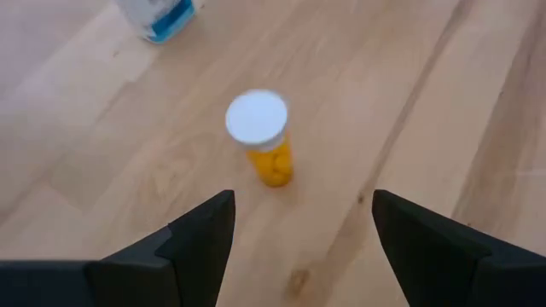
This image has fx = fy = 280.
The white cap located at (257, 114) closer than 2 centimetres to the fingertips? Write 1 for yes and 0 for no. 0
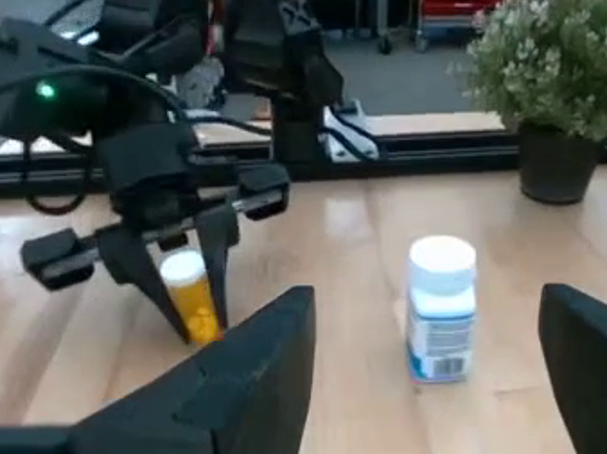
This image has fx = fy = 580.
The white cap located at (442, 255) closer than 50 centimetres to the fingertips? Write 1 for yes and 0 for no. 1
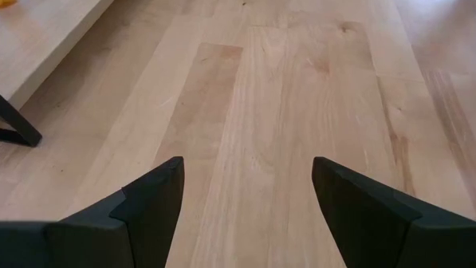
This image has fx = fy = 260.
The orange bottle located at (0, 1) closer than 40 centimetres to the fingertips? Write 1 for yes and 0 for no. 1
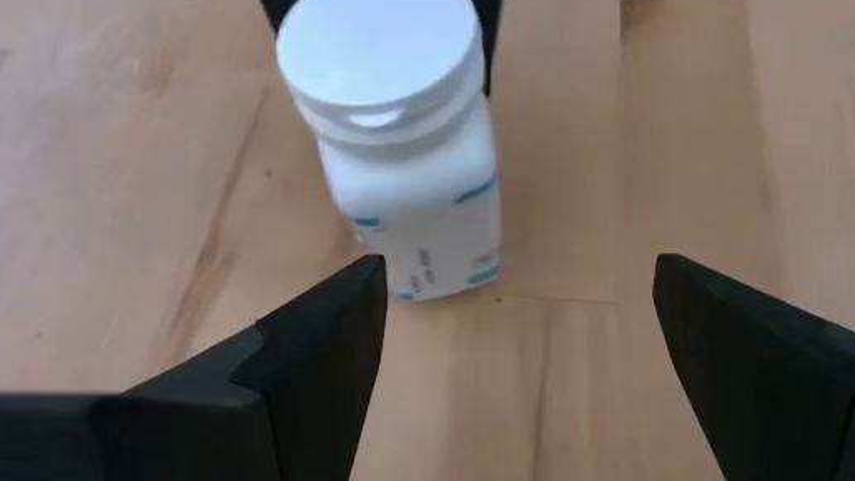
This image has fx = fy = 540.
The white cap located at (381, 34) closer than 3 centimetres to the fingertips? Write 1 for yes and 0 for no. 0
